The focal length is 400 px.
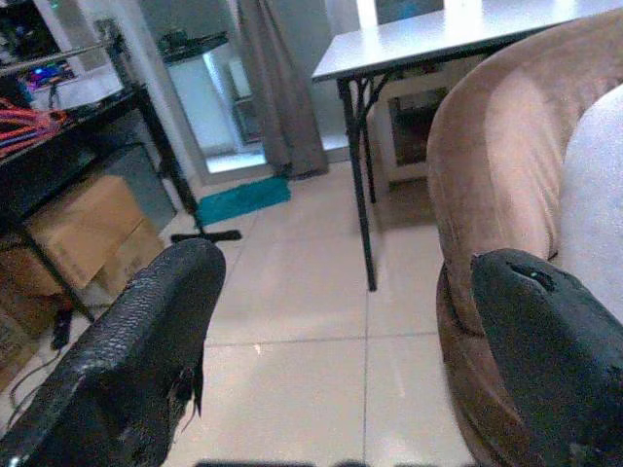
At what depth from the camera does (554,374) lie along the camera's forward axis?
0.071 m

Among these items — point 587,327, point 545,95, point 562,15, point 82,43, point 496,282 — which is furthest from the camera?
point 82,43

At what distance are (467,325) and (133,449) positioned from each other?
64.4 centimetres

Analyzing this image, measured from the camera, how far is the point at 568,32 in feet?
2.385

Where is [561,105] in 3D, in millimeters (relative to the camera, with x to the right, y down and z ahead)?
(426, -223, 685)

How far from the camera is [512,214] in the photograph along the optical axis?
1.866 ft

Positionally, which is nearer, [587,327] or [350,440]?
[587,327]

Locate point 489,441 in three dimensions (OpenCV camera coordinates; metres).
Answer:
(0.291, 0.349, 0.664)

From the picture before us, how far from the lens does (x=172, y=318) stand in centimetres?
7.1

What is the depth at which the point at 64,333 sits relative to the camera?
144.9cm

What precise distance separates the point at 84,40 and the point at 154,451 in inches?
68.49

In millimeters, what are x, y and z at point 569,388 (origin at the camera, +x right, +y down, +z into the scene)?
(43, 26, 67)

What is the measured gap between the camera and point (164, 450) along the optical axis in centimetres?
7.3

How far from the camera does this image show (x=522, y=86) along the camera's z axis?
2.235 feet

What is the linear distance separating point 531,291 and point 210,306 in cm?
6.8

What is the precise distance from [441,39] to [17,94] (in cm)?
119.3

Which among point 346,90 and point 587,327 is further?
point 346,90

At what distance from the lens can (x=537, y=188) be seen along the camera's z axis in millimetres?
661

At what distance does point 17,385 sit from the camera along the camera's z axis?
1309mm

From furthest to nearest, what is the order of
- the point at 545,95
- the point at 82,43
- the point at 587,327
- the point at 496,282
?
the point at 82,43 > the point at 545,95 > the point at 496,282 > the point at 587,327

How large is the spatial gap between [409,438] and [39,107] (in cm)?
149.0

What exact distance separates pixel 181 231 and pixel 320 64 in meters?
1.173

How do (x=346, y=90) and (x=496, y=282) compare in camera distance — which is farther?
(x=346, y=90)
